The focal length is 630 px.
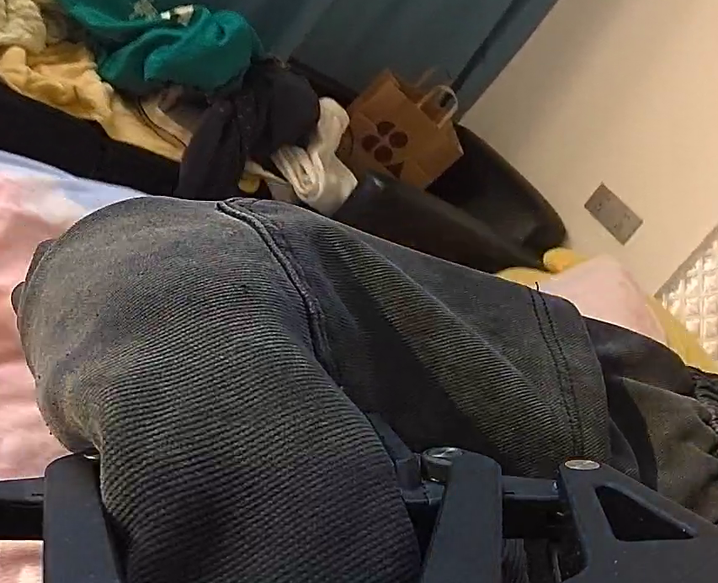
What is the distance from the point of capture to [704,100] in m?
1.43

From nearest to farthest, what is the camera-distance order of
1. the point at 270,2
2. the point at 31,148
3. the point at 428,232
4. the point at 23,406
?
1. the point at 23,406
2. the point at 31,148
3. the point at 428,232
4. the point at 270,2

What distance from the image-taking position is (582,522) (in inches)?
3.21

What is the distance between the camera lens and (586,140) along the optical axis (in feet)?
5.56

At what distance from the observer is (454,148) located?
5.303ft

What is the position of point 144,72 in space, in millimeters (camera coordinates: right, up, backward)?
(-384, 401, -1048)

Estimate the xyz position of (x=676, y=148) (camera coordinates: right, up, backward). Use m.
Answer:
(0.851, 0.365, -1.481)

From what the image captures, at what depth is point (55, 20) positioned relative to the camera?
102.2 centimetres

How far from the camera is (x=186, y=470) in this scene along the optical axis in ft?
0.29

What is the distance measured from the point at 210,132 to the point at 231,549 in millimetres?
1074

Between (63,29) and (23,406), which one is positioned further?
(63,29)

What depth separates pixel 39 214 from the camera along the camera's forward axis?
0.37 m

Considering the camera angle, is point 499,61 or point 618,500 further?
point 499,61

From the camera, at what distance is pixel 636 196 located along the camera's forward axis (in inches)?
61.00

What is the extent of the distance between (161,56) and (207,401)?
1.09m

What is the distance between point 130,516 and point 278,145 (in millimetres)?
1163

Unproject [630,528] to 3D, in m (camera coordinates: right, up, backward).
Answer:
(0.044, -0.037, -0.087)

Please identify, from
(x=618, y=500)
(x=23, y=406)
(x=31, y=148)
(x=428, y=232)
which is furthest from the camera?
(x=428, y=232)

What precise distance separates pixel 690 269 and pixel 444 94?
30.17 inches

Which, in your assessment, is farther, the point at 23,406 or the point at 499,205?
the point at 499,205

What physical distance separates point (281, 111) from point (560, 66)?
1057mm

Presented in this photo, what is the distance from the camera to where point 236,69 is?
1105 mm

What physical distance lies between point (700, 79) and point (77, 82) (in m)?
1.52
